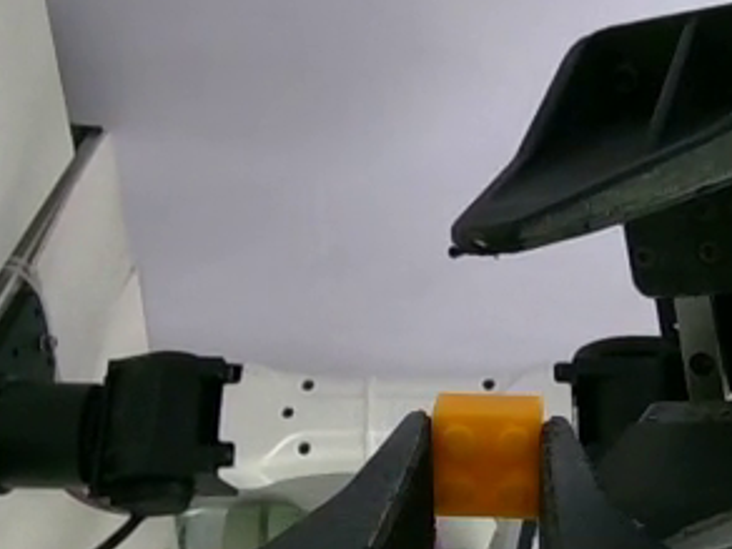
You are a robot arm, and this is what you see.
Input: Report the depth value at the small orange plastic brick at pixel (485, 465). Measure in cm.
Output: Somewhere near 13.3 cm.
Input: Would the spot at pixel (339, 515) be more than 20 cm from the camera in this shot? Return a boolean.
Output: False
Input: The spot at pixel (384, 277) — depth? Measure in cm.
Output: The depth is 88.7 cm.
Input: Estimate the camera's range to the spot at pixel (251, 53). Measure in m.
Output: 0.765 m.
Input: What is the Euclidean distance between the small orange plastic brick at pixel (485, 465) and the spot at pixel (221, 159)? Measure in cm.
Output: Roughly 71.4 cm.
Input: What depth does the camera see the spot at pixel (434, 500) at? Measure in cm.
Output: Its depth is about 13.5 cm.
